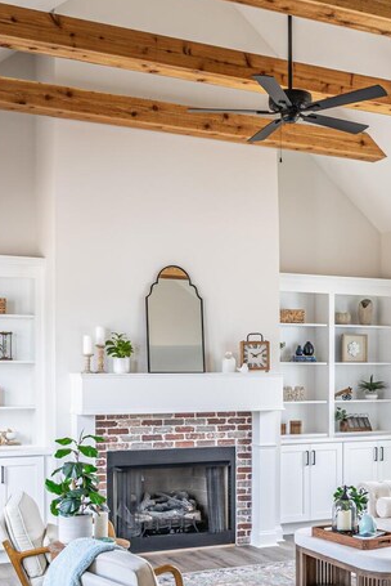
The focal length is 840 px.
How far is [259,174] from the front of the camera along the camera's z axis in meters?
7.94

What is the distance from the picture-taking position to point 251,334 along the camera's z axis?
773 cm

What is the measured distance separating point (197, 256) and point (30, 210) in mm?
1548

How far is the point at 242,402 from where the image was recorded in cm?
743

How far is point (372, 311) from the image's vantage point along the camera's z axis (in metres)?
9.00

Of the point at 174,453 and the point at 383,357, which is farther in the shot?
the point at 383,357

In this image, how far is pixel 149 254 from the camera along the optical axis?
7416 mm

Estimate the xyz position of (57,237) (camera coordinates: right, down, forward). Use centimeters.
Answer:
(-114, -44, 710)

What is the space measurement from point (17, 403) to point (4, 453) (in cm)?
68

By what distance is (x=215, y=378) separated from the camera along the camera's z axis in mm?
7329

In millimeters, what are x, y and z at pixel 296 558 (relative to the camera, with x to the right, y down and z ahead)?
(697, 1831, 5623)

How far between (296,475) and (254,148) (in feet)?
10.3

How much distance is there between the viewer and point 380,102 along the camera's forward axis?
21.6 feet

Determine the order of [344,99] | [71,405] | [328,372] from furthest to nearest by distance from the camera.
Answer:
1. [328,372]
2. [71,405]
3. [344,99]

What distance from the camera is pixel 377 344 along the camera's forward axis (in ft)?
30.1

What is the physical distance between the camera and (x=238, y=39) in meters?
7.95

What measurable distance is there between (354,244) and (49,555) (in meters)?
5.21

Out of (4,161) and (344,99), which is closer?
(344,99)

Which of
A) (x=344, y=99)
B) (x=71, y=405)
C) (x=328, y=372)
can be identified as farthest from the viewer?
(x=328, y=372)

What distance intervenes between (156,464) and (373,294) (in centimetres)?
317

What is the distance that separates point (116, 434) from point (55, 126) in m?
2.61

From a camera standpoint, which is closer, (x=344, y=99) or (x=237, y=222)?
(x=344, y=99)

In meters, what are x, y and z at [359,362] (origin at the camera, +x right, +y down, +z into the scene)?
(1.76, 0.75, 8.90)
